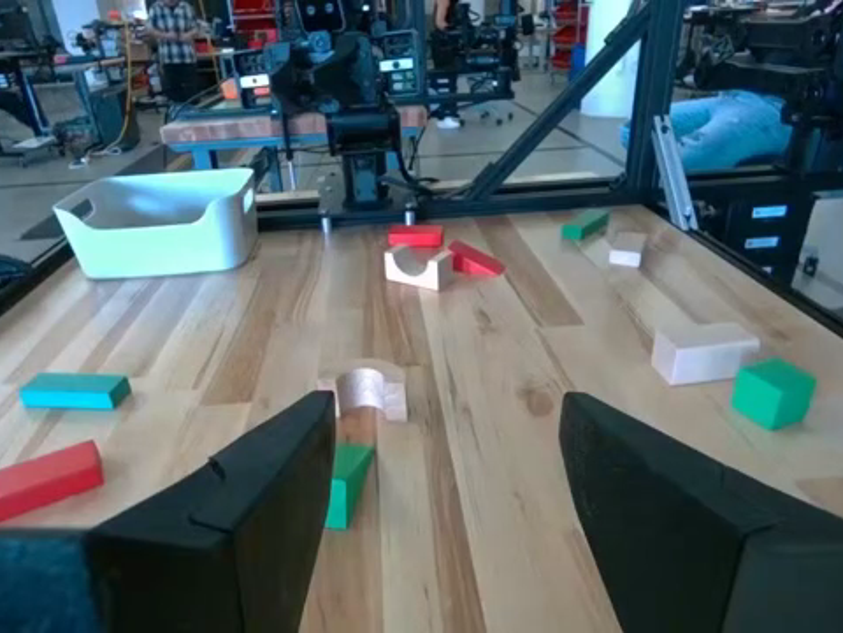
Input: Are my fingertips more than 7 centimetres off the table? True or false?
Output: true
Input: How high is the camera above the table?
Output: 24.1 centimetres
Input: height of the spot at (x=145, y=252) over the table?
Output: 2.6 centimetres
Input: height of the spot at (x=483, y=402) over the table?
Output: 0.0 centimetres
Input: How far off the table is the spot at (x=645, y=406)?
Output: 0.0 centimetres
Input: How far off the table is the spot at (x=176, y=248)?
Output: 2.8 centimetres
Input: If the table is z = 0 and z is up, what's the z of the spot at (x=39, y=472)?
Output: 1.6 centimetres
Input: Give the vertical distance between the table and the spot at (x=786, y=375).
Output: 3.0 centimetres
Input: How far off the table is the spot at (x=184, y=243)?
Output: 3.3 centimetres
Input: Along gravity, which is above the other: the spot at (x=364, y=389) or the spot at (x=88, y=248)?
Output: the spot at (x=88, y=248)
